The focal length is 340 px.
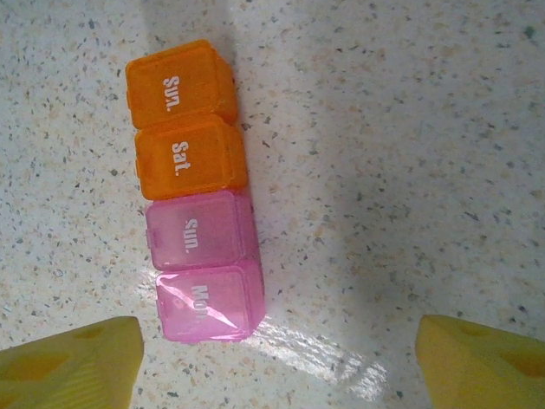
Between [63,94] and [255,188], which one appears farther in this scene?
[63,94]

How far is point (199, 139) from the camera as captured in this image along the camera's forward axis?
129 mm

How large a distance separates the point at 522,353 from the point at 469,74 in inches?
3.92

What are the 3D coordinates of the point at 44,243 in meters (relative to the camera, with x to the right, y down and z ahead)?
(-0.120, 0.020, 0.177)

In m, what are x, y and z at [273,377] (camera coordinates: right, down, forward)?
(0.000, 0.075, 0.146)

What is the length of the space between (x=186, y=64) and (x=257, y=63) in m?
0.032

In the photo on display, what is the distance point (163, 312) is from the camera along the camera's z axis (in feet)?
0.441

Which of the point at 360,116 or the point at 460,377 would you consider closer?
the point at 460,377

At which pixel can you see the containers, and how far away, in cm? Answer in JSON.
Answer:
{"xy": [194, 191], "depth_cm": 13.0}

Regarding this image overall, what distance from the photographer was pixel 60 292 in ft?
0.574

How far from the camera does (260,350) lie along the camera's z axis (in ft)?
0.485

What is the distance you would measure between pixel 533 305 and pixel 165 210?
0.142 metres

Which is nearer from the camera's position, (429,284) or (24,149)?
(429,284)

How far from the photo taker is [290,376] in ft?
0.474

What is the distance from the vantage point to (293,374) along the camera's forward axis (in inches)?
5.68

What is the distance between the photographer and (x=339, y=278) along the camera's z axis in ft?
0.456

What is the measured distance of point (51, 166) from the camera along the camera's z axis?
0.575ft

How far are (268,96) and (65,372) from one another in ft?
0.391
